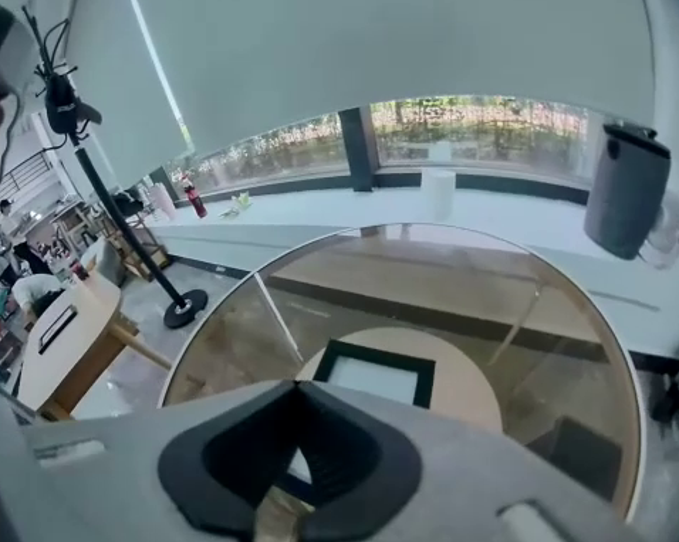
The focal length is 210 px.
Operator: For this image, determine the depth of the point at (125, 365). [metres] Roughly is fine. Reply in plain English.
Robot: Along the camera's viewing axis, the point at (125, 365) is 0.85 m out.
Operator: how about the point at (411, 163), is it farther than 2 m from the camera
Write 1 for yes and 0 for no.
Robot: 0
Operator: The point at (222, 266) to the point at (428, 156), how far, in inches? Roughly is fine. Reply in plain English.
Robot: In the real scene, the point at (222, 266) and the point at (428, 156) are separated by 48 in, point to point.
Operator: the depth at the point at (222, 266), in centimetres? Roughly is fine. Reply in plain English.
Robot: The point at (222, 266) sits 119 cm from the camera.
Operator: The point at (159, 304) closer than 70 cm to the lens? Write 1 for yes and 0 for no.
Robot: 0
